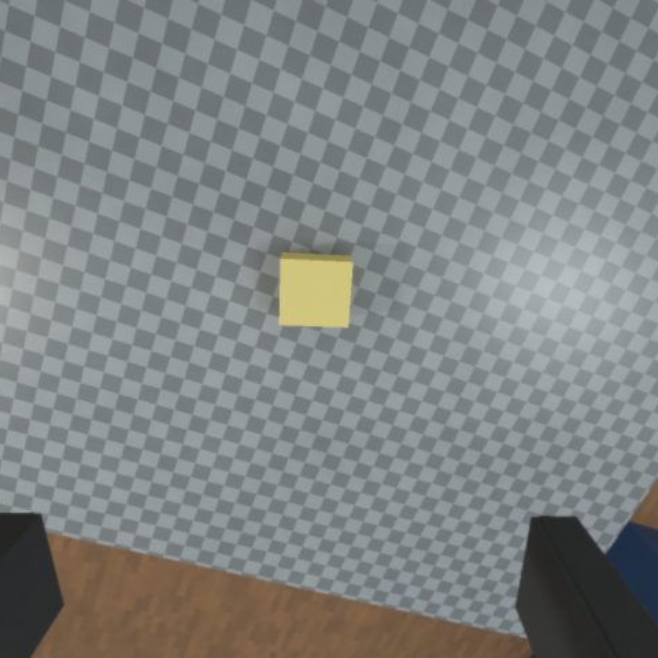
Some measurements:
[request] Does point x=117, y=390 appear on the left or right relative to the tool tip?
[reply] left
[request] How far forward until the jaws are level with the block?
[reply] approximately 237 millimeters
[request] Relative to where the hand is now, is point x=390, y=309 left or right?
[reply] right
